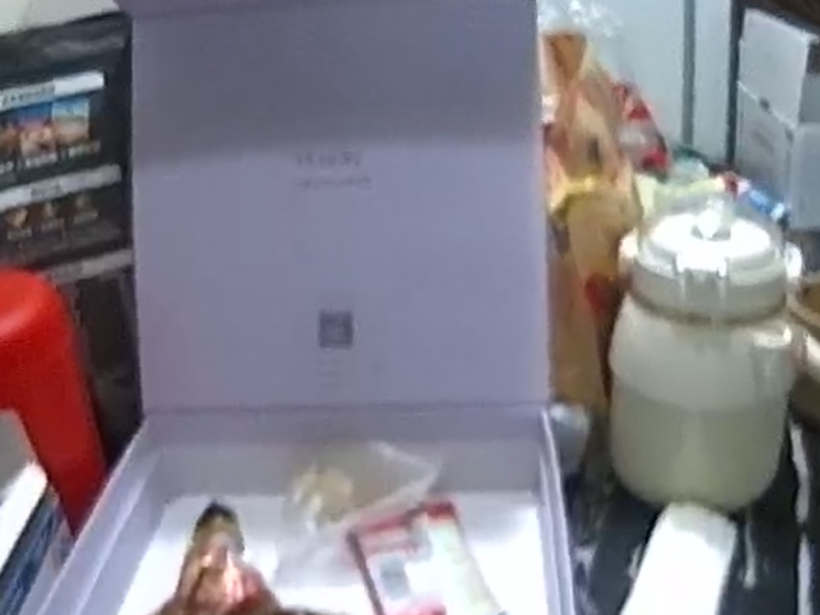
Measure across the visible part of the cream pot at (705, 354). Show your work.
Real span ≈ 15.0 cm
Edges: (707, 505), (738, 213)
Span in the image = sqrt((738 - 707)^2 + (505 - 213)^2) = 294 px
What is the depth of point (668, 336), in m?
0.441
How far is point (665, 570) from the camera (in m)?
0.422
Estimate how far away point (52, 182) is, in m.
0.482
